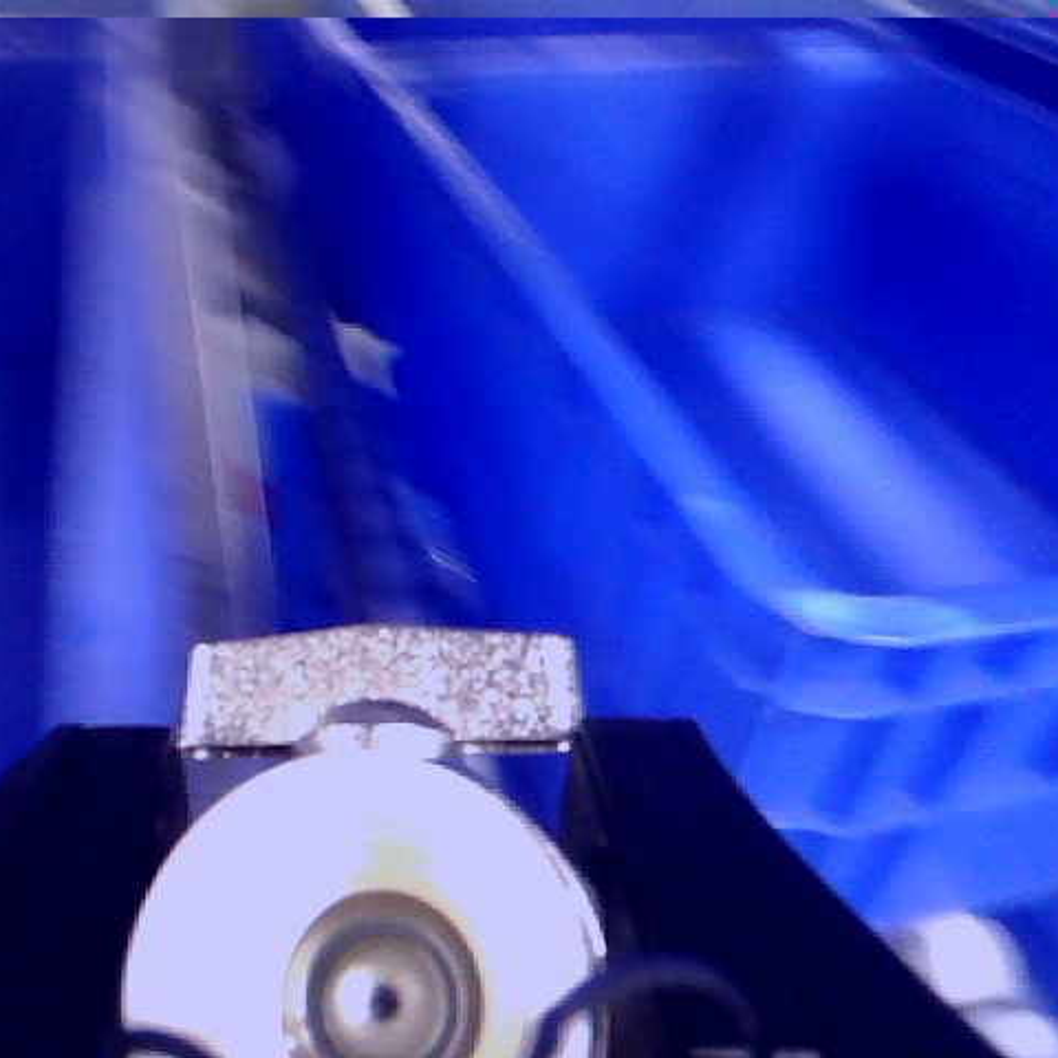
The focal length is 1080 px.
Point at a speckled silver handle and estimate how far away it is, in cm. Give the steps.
Location: (382, 682)
Endpoints: (187, 694), (581, 685)
Size in pixels = √((581 − 187)² + (694 − 685)²) = 394 px
Physical size ≈ 4.2 cm
Depth = focal length × physical size / size in pixels = 1080 × 4.2 / 394 = 11.5 cm
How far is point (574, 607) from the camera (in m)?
0.370
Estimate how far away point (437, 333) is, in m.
0.485
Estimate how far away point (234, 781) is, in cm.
11.2
